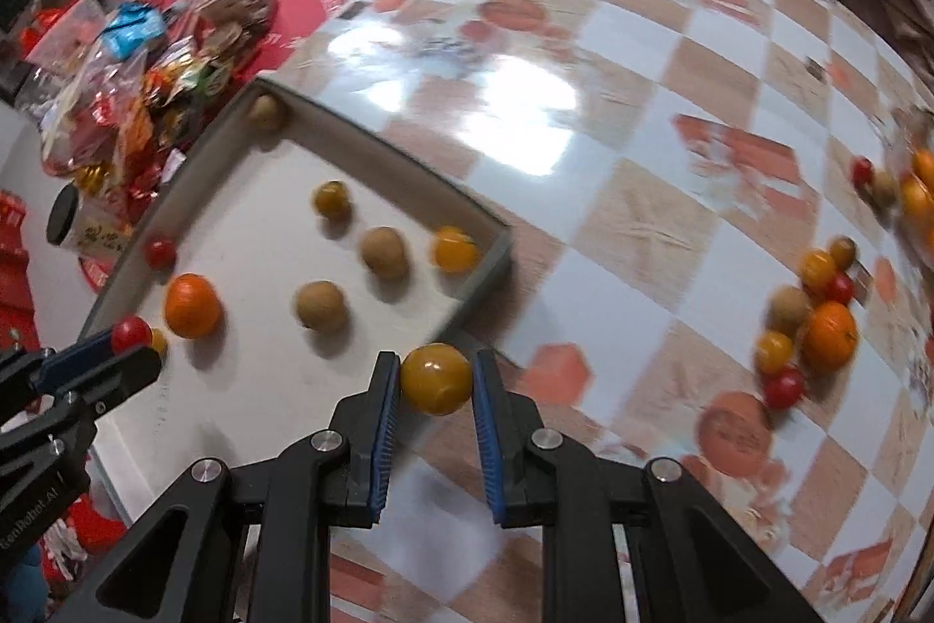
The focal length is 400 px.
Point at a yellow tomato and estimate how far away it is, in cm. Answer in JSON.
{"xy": [437, 380], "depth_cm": 11.1}
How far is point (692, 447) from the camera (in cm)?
14.8
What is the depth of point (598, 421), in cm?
16.5
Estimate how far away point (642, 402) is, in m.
0.162
